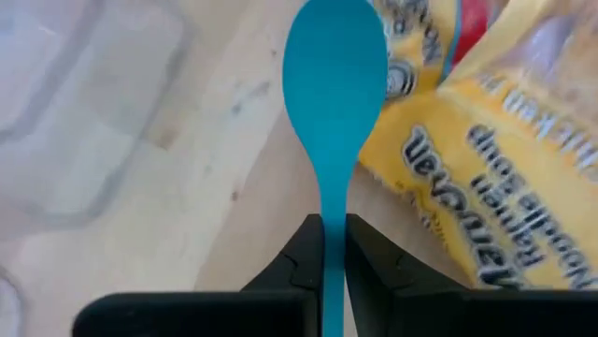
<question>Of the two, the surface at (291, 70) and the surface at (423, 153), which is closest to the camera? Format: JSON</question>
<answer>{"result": "surface at (291, 70)"}</answer>
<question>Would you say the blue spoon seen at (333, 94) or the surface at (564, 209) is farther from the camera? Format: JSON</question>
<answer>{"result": "surface at (564, 209)"}</answer>
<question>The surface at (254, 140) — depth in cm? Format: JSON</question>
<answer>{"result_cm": 16.7}</answer>
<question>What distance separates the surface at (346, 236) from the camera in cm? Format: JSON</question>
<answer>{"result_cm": 9.0}</answer>
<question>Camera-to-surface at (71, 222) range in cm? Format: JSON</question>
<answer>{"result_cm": 15.9}</answer>
